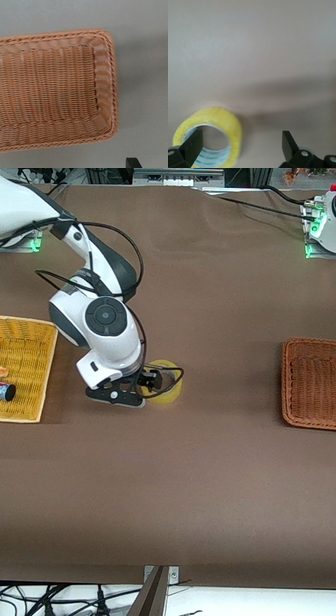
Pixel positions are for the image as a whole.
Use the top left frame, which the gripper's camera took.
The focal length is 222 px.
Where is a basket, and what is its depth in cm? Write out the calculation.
Position in the image: (27, 91)
Edge pixels: (24, 35), (35, 148)
Span in the image = √((35 − 24)² + (148 − 35)²) = 114 px
Real span ≈ 24.1 cm
Depth = focal length × real span ÷ span in the image = 222 × 24.1 ÷ 114 = 46.9 cm
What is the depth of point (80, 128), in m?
0.506
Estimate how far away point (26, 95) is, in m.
0.509
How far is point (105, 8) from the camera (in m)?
0.470
